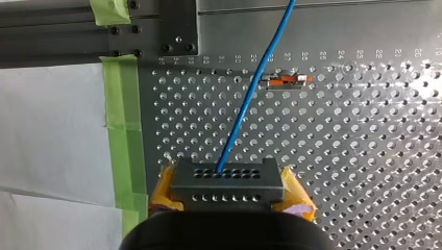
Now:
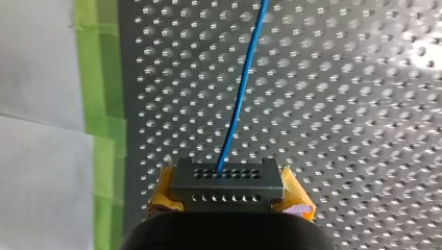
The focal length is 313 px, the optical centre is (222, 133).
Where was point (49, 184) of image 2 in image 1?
out of view
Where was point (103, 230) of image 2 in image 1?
out of view
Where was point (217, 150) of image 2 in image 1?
hidden
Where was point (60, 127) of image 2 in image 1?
[95, 203]
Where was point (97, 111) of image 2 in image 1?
[125, 189]
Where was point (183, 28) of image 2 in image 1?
[191, 123]
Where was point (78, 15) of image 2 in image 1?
[110, 117]
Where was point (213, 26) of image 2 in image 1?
[213, 121]
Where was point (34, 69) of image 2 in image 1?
[75, 159]
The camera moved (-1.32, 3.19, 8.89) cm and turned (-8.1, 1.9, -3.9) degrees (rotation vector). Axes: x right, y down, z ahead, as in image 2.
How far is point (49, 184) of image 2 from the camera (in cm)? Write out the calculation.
Match in image 1: out of view, so can't triangulate
Depth ≈ 42.1 cm
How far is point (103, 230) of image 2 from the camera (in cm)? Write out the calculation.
Match in image 1: out of view, so can't triangulate
Depth ≈ 41.8 cm
